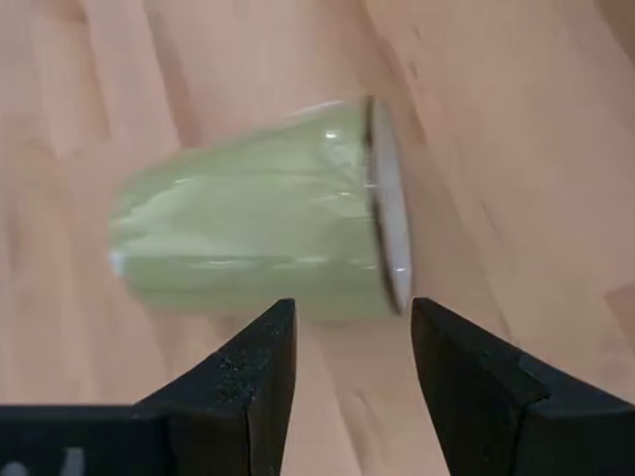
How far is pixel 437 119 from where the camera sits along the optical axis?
0.797 feet

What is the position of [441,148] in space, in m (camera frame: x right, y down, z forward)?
(0.069, -0.049, 0.239)

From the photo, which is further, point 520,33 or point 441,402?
point 520,33

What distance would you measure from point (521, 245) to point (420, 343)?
0.15 metres

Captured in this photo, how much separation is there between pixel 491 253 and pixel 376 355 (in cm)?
7.9

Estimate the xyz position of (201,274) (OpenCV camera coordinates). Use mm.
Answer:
(-46, 14, 171)

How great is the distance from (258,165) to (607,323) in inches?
7.07

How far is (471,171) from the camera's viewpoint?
23.3 centimetres

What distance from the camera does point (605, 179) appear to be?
21.8 centimetres

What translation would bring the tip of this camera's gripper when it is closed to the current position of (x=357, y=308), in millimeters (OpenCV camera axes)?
(5, 8, 58)

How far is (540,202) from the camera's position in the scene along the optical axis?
0.728ft

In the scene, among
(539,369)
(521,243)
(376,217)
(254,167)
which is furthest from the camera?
(521,243)

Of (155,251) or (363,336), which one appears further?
(363,336)

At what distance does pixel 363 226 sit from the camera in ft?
0.47

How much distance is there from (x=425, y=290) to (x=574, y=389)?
164 mm

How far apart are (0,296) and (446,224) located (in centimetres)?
28.6

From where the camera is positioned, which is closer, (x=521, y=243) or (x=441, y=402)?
(x=441, y=402)

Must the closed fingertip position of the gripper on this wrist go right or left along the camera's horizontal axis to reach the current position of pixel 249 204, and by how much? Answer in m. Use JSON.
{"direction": "left", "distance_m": 0.036}

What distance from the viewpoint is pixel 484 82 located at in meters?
0.24

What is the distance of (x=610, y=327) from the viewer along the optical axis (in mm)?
204

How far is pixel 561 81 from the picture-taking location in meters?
0.23

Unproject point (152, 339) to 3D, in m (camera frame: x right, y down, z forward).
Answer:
(-0.096, 0.059, 0.252)

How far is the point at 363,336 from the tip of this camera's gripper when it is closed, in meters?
0.12

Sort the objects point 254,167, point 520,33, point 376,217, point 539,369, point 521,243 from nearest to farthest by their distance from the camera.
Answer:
point 539,369 < point 376,217 < point 254,167 < point 521,243 < point 520,33

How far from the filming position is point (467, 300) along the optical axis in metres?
0.22

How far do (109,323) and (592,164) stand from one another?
0.28 metres

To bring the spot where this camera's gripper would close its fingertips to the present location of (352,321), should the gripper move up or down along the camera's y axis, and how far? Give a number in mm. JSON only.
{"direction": "down", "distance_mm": 25}
